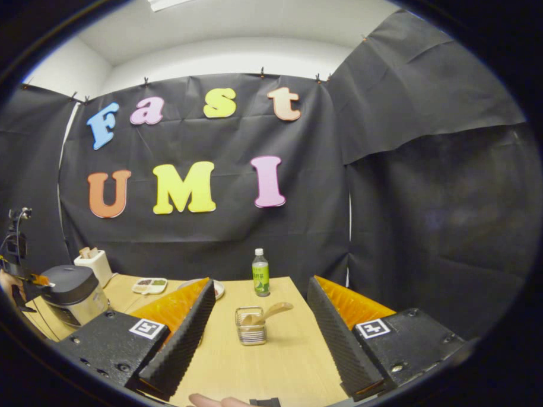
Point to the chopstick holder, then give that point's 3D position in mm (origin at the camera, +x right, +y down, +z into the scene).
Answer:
[251,334], at (-40, 354, 351)

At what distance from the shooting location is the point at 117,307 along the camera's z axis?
418 mm

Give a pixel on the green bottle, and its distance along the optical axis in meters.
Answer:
(261, 273), 0.643 meters

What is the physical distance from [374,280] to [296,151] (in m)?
0.87

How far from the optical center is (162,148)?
882mm

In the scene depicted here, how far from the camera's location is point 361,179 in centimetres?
88.4

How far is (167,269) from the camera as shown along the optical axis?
863 millimetres

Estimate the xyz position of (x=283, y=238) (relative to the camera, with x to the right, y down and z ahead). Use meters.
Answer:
(0.064, 0.206, 0.982)

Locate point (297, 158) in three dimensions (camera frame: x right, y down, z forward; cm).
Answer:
(13.9, -27.6, 98.8)

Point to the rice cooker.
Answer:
(72, 293)

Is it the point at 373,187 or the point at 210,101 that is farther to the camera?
the point at 210,101

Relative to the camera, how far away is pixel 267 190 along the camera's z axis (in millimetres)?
967

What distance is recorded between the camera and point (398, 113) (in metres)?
0.56

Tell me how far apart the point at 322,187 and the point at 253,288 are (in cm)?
66.4

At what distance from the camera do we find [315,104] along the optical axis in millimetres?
1006

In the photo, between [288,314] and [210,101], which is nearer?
[288,314]

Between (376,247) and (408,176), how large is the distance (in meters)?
0.41

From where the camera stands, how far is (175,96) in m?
0.86

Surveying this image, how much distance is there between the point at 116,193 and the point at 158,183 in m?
0.28

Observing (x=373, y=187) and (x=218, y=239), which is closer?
(x=373, y=187)
